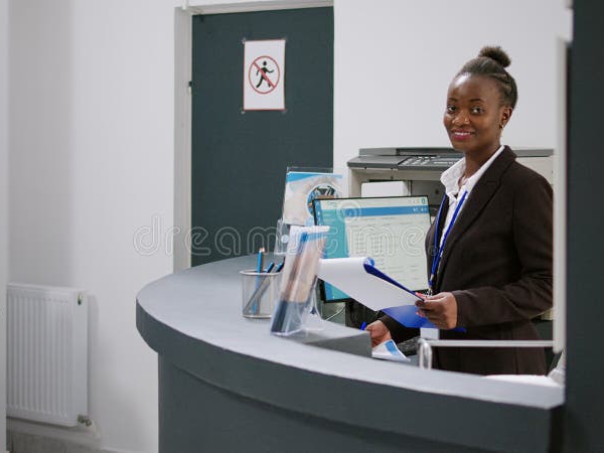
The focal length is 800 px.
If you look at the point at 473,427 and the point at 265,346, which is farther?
the point at 265,346

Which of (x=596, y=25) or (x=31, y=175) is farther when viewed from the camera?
(x=31, y=175)

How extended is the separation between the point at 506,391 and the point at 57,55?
3618 mm

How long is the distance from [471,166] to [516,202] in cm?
20

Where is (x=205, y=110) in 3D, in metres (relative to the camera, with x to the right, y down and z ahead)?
(-0.49, -0.59, 4.04)

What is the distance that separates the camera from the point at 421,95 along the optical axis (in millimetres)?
3411

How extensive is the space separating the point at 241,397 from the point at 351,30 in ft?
7.77

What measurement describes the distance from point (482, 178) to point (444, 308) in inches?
14.6

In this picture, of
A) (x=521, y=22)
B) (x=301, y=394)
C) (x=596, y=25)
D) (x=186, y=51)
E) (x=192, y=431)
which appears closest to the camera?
(x=596, y=25)

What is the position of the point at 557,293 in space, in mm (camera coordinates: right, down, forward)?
(350, 92, 1108)

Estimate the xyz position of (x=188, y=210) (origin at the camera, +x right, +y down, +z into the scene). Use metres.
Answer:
(-0.58, -0.08, 4.12)

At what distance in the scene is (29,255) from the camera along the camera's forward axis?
4323 mm

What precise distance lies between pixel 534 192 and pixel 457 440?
86 cm

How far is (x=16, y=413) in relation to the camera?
422cm

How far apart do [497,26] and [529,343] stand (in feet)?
6.78

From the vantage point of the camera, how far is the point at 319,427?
131cm

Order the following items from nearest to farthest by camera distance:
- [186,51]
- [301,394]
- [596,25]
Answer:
1. [596,25]
2. [301,394]
3. [186,51]

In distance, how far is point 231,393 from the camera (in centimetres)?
152

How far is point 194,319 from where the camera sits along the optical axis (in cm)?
170

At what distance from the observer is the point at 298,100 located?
3.87m

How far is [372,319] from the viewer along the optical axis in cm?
250

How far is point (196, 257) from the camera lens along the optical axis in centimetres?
411

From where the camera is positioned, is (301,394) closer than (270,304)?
Yes
